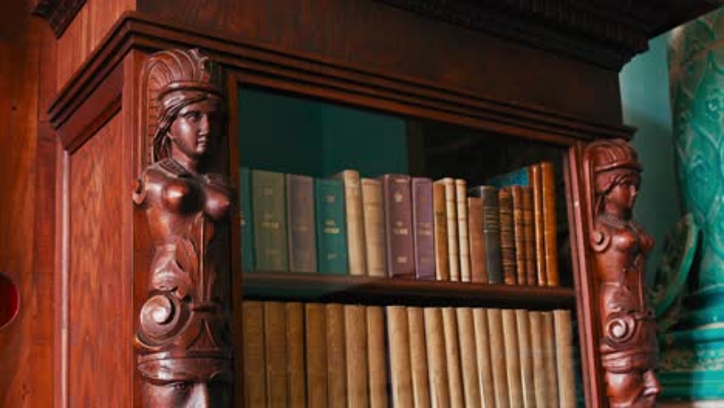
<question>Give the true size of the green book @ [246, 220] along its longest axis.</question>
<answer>0.19 m</answer>
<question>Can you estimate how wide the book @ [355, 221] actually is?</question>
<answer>0.03 m</answer>
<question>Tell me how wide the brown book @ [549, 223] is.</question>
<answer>0.03 m</answer>
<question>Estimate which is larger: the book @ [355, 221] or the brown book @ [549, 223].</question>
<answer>the brown book</answer>
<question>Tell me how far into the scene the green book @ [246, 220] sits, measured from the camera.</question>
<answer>2.80 m</answer>
